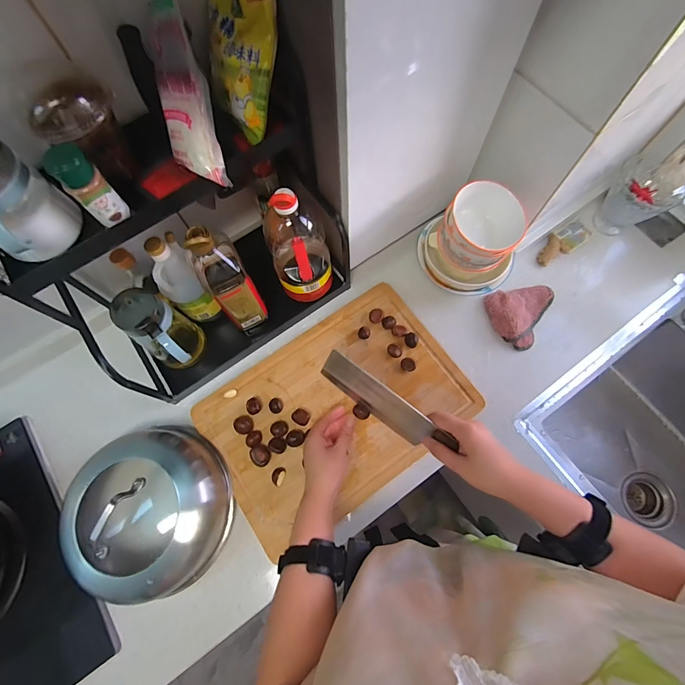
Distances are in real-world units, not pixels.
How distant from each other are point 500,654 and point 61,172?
1.791 ft

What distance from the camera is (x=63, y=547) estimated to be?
0.521 metres

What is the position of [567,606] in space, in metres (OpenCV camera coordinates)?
(0.166, 0.196, 0.267)

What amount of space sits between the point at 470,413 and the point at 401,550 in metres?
0.265

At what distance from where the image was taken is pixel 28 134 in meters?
0.377

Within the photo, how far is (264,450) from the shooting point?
60.1 cm

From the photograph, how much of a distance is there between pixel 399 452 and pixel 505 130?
0.564 meters

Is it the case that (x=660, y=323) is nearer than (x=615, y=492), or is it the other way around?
(x=660, y=323)

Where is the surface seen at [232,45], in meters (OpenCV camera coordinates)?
(-0.124, -0.336, 0.409)

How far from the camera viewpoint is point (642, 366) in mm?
800

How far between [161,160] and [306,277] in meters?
0.252

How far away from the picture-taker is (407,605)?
0.340 meters

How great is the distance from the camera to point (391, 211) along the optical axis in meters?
0.710

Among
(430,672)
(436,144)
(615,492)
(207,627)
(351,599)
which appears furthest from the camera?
(615,492)

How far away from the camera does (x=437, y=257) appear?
0.672 metres

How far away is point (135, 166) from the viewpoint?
447 mm

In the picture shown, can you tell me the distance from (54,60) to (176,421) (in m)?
0.517

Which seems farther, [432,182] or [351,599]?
[432,182]

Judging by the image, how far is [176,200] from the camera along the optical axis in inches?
18.33

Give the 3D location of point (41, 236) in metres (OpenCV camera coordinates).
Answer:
(-0.326, -0.115, 0.391)

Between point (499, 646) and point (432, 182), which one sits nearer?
point (499, 646)

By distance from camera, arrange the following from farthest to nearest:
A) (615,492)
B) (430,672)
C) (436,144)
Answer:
(615,492) > (436,144) > (430,672)

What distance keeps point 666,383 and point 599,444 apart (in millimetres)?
186
